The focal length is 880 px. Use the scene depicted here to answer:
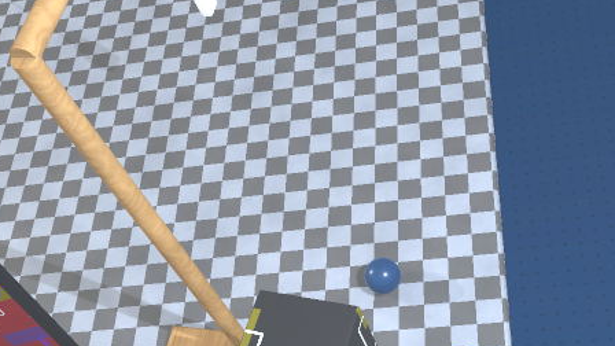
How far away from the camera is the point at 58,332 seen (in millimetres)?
792

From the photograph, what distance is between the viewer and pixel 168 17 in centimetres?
111.2

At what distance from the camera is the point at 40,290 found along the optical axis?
91.9cm

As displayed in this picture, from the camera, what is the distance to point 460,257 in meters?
0.81

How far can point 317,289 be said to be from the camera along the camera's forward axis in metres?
0.83
